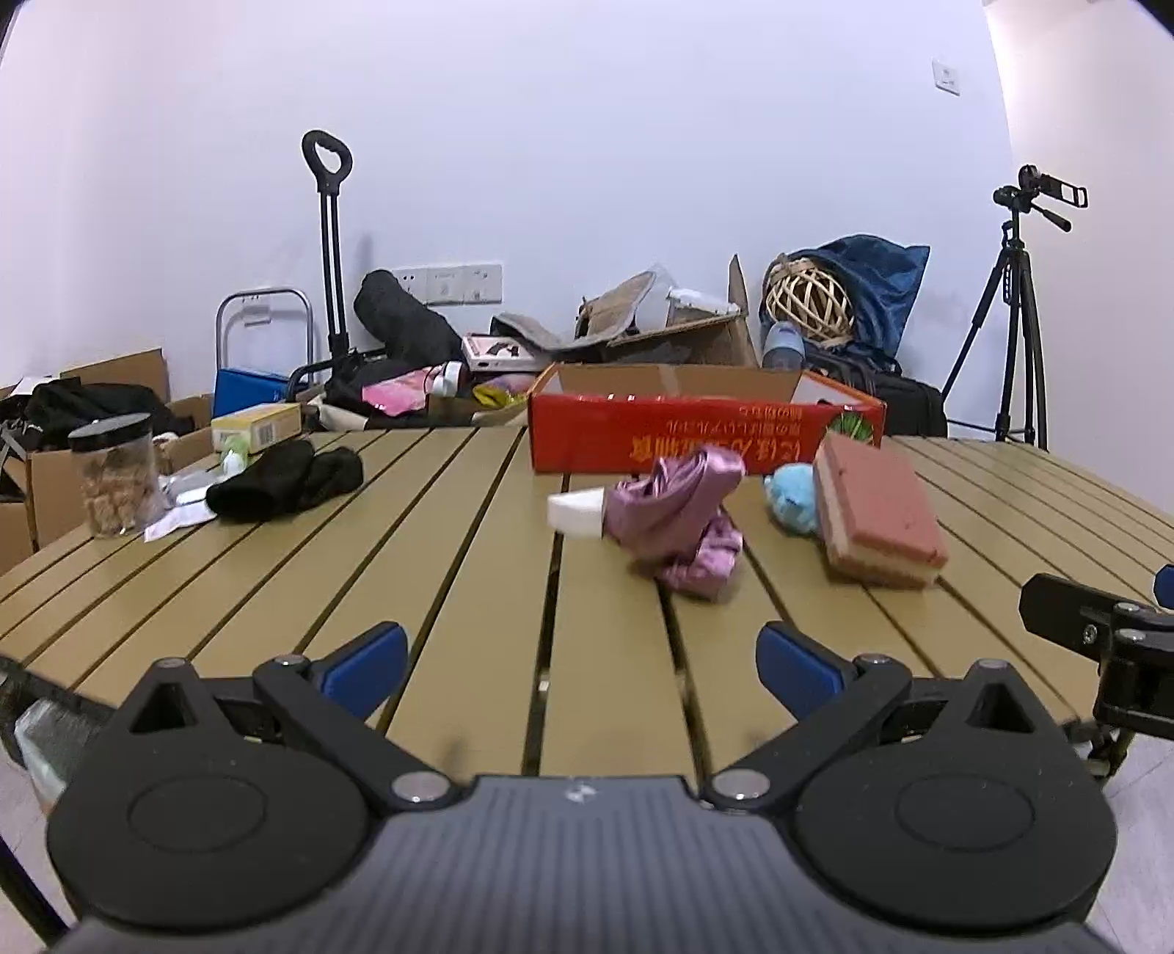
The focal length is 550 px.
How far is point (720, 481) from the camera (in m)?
0.258
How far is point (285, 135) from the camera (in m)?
1.019
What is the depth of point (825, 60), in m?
0.955
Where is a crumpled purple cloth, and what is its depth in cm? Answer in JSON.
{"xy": [679, 514], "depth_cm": 26.6}
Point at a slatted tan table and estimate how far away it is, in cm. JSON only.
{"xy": [456, 588], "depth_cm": 29.8}
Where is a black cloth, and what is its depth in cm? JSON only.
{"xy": [283, 478], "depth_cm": 38.8}
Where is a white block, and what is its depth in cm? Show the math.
Pixel: (577, 514)
Endpoints: (574, 538), (576, 492)
Size in the image = √((576 - 574)² + (538 - 492)²) = 46 px
Real size ≈ 3.2 cm
Distance = focal length · real size / size in the image = 550 · 3.2 / 46 = 38.3 cm
